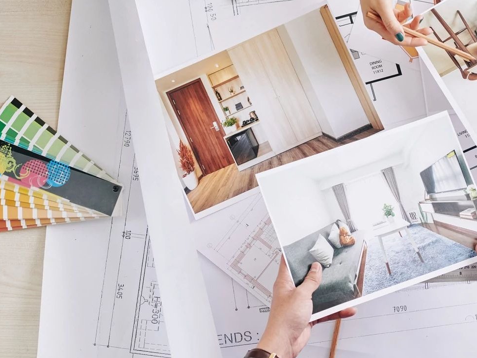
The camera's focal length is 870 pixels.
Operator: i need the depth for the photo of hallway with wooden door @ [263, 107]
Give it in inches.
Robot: about 47.9 in
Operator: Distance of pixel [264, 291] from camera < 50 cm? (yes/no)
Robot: no
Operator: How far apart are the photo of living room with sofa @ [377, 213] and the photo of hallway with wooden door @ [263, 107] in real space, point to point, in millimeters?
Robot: about 213 mm
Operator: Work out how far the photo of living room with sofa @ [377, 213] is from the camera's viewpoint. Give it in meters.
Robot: about 1.147 m
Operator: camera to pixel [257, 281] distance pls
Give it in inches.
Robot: about 47.7 in
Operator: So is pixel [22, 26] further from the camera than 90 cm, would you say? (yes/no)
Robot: yes
